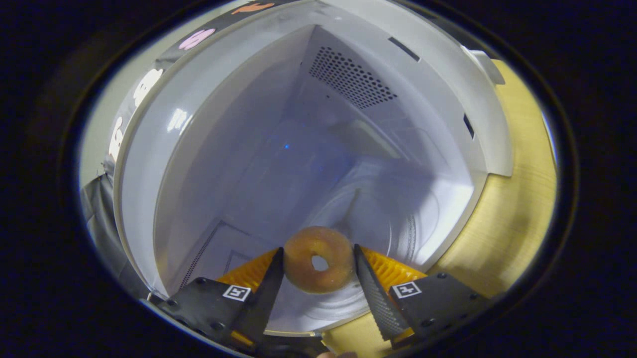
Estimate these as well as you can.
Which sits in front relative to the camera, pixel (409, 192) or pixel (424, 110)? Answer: Pixel (424, 110)
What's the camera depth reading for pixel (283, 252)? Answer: 11.9 cm
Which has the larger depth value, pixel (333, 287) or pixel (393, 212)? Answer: Pixel (393, 212)
